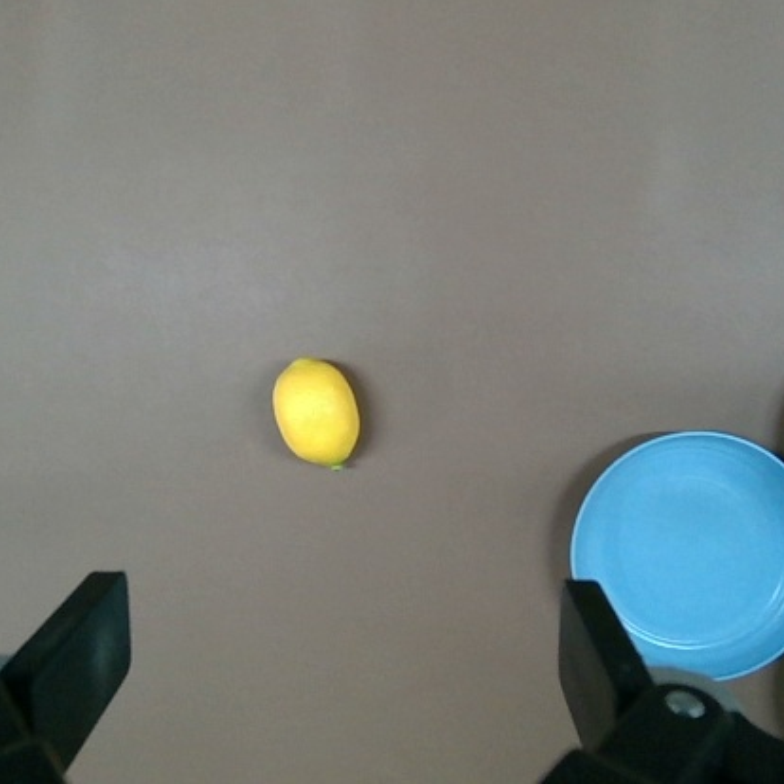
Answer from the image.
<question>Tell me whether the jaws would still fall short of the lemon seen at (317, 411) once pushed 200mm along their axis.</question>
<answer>Yes</answer>
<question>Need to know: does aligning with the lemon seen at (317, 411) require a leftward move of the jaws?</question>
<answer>Yes</answer>
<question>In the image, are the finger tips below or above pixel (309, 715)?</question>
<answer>Above</answer>
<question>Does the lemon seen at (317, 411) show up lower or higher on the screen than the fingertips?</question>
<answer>Higher</answer>
